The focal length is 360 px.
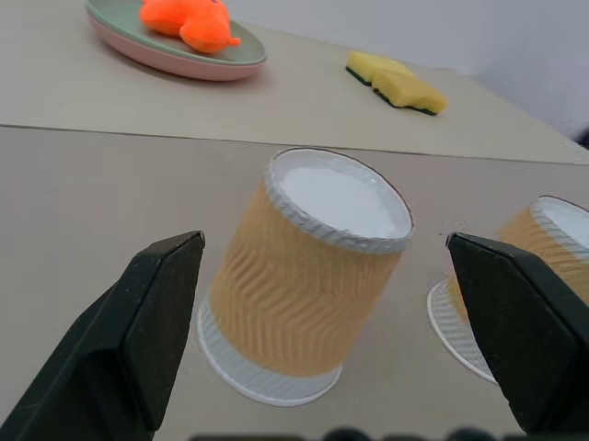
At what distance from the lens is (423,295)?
22.9cm

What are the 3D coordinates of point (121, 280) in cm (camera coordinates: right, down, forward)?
(-3.3, 1.1, 7.0)

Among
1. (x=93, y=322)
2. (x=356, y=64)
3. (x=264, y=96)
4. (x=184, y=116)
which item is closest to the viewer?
(x=93, y=322)

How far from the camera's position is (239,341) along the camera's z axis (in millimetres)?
147

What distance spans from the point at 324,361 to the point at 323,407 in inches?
0.92

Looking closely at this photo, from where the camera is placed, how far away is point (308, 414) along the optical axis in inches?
5.91

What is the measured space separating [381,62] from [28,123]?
1.708 feet

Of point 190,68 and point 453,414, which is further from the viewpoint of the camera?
point 190,68

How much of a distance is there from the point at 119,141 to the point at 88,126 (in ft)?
0.086

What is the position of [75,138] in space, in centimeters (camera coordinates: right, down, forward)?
(-14.6, -5.6, 24.2)

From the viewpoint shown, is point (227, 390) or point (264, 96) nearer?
point (227, 390)

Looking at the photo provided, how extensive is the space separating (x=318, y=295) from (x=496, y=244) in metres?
0.060

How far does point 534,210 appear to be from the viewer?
17.6 cm

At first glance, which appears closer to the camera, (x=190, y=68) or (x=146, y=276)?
(x=146, y=276)

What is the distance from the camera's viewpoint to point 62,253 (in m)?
0.171

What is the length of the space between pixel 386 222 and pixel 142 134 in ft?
0.710

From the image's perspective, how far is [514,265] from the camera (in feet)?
0.244

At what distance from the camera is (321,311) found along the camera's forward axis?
0.423 feet

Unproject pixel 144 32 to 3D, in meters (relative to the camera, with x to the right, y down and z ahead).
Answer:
(-0.158, -0.202, 0.385)

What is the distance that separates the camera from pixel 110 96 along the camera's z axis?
29.7 centimetres

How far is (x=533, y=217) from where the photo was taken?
0.174m

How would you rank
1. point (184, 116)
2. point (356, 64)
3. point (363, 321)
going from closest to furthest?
point (363, 321)
point (184, 116)
point (356, 64)

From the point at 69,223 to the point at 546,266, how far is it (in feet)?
0.658
